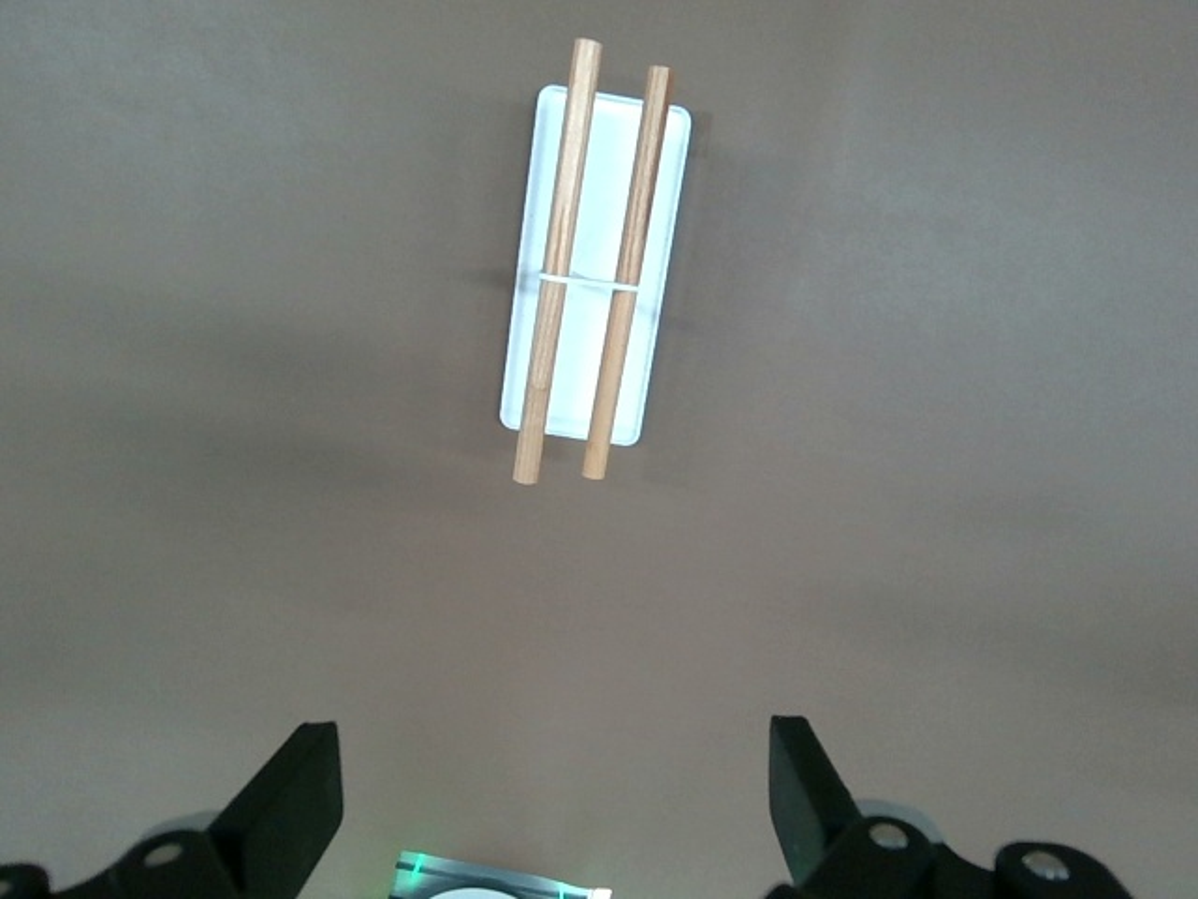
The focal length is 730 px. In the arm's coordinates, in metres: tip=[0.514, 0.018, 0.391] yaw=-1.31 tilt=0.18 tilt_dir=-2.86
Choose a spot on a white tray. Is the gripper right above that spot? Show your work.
White tray: at (618, 113)
Going straight down, the gripper lands at: (586, 430)
Error right in the image: about 0.025 m
Error up in the image: about 0.200 m
Image right, in the arm's axes = (cos(yaw), sin(yaw)) = (cos(-1.31), sin(-1.31)) = (0.258, -0.966)
Image up, in the arm's axes = (-sin(yaw), cos(yaw)) = (0.966, 0.258)
Move = error right * image right + error up * image up = 0.025 * (0.258, -0.966) + 0.200 * (0.966, 0.258) = (0.200, 0.027) m
Goal = tip + move = (0.514, 0.018) + (0.200, 0.027) = (0.714, 0.045) m
Length of the move = sqrt(0.200^2 + 0.027^2) = 0.202 m
Lined up (within 0.02 m)? 0.202 >= 0.02, so no
